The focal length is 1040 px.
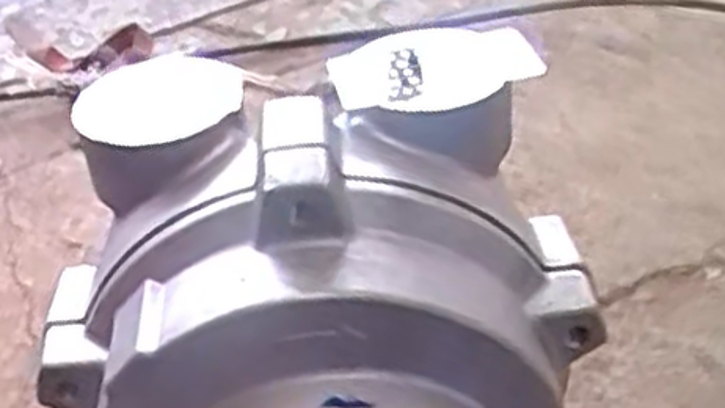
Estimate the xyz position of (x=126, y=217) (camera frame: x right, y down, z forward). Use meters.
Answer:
(-0.098, 0.006, 0.430)

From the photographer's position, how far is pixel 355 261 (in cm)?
36.3

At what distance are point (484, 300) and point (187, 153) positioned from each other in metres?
0.133

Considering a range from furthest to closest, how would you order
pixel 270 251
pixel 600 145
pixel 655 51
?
pixel 655 51 → pixel 600 145 → pixel 270 251

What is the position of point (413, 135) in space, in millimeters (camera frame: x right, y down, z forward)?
(20, -27, 412)

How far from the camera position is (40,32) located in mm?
868

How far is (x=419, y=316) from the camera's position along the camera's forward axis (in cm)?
35.3

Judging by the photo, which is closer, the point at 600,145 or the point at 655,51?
the point at 600,145

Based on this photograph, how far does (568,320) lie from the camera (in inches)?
15.81

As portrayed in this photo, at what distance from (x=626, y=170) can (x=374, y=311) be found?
0.374 meters

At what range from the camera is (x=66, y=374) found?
0.396 m

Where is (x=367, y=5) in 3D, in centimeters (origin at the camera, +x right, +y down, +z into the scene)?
(0.5, -16.6, 87.8)

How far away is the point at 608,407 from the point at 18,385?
12.85 inches

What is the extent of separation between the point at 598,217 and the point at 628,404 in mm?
147

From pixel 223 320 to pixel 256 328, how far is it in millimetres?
12

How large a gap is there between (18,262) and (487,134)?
1.186ft

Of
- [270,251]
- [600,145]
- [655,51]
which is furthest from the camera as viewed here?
[655,51]

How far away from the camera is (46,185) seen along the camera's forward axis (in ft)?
2.350

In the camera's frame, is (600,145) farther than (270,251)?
Yes

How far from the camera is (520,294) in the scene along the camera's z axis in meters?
0.394

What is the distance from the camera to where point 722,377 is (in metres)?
0.553

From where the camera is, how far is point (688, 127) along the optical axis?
0.700 meters
